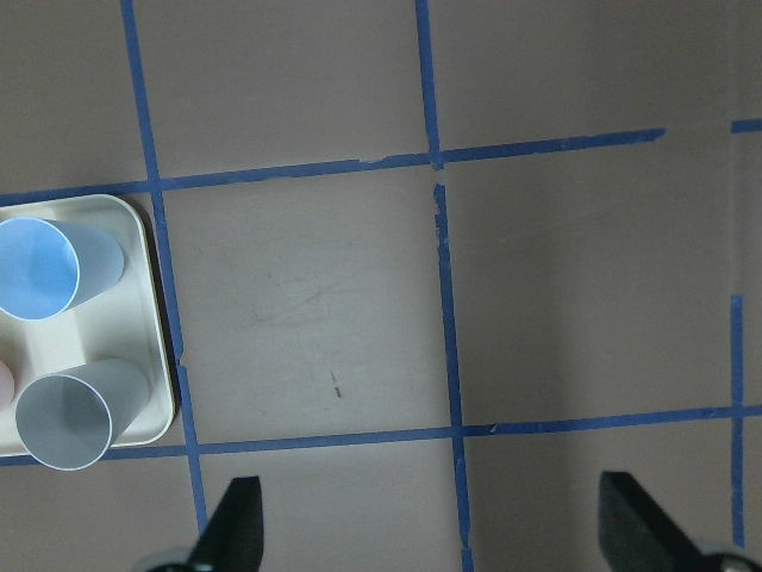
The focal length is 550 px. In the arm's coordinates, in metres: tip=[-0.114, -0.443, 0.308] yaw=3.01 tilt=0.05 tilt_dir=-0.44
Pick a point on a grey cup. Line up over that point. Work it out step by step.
Grey cup: pixel (70, 416)
Where the gripper would land: (417, 317)
Gap right in the picture ≈ -0.297 m
Gap up in the picture ≈ -0.076 m
Picture right, in the arm's axes = (cos(yaw), sin(yaw)) = (cos(3.01), sin(3.01)) = (-0.991, 0.131)
Picture up, in the arm's axes = (-sin(yaw), cos(yaw)) = (-0.131, -0.991)
Move = gap right · picture right + gap up · picture up = -0.297 · (-0.991, 0.131) + (-0.076) · (-0.131, -0.991) = (0.304, 0.036) m
Goal = tip + move = (-0.114, -0.443) + (0.304, 0.036) = (0.190, -0.407) m
Length of the move = √(0.304² + 0.036²) = 0.306 m
Already lined up (within 0.02 m)? 0.306 ≥ 0.02, so no
